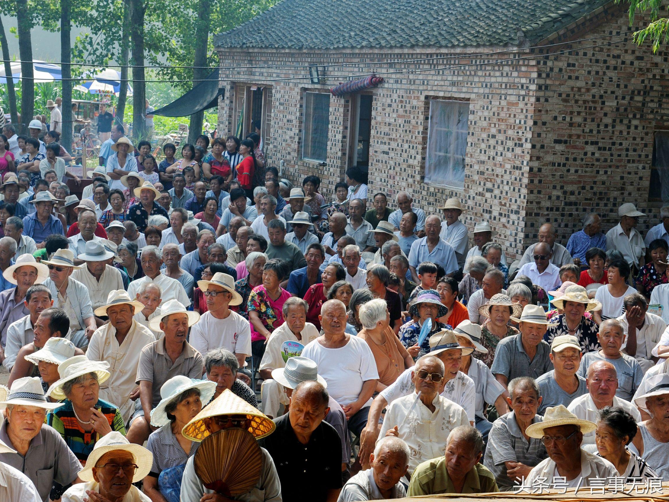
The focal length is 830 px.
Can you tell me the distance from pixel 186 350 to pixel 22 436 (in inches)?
70.9

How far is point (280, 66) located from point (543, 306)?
11187 millimetres

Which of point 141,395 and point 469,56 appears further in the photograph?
point 469,56

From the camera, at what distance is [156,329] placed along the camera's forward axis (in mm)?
7516

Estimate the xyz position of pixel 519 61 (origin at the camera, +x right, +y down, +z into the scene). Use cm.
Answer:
(260, -267, 1169)

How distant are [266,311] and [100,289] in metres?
1.87

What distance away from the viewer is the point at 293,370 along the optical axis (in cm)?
589

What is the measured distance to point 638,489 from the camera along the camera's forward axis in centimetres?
224

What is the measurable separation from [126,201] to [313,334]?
23.2 feet

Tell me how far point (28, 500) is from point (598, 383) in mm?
3859

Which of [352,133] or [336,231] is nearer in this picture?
[336,231]

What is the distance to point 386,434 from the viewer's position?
220 inches

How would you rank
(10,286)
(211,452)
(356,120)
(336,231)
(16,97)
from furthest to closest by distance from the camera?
1. (16,97)
2. (356,120)
3. (336,231)
4. (10,286)
5. (211,452)

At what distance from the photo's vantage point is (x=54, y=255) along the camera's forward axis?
855 centimetres

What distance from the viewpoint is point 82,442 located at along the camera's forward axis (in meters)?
5.67

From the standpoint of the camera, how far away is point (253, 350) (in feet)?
28.4

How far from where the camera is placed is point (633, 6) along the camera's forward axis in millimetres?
10617

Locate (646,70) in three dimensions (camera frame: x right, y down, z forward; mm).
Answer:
(4469, -2582, 11906)

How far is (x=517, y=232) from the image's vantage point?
11641 mm

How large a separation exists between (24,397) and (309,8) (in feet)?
56.2

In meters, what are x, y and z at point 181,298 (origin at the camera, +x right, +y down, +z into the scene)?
(-1.64, 0.51, 8.89)

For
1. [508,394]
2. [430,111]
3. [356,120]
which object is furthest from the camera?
[356,120]

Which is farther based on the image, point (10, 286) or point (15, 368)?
point (10, 286)
